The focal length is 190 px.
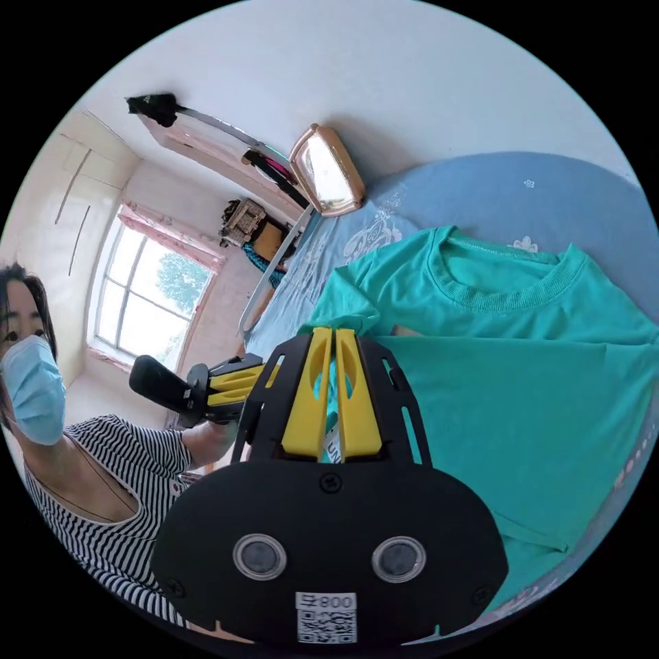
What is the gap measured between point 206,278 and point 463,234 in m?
3.306

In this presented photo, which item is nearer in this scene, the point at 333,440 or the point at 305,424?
the point at 305,424

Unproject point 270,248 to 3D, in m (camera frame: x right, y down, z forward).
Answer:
(-0.738, -1.045, 2.121)

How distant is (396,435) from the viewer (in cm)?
6.1

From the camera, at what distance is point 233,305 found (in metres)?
2.867

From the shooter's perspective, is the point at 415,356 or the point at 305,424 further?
the point at 415,356

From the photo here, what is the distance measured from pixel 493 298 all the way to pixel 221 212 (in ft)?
10.617

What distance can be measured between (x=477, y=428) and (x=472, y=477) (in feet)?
0.176

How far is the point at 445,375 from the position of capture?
0.696ft

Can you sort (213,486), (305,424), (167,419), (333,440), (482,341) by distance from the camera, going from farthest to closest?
1. (167,419)
2. (333,440)
3. (482,341)
4. (305,424)
5. (213,486)

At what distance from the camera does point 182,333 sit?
9.203ft

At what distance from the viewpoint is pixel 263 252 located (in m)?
2.096

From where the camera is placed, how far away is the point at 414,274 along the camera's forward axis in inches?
12.29

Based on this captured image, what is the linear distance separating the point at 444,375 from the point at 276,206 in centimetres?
205.8

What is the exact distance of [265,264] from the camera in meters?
2.247

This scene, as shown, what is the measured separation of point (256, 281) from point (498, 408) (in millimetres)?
3171

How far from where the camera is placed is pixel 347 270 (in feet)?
1.615

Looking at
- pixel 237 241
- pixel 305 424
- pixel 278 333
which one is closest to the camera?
pixel 305 424

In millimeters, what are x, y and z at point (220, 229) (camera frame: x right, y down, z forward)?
(-1262, -1184, 1765)

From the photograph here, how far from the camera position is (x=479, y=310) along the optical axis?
204mm

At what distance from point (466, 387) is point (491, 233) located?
0.240 meters

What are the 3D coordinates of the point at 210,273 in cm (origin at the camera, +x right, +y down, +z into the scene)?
(-187.1, -94.1, 253.2)

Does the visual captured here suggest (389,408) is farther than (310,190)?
No
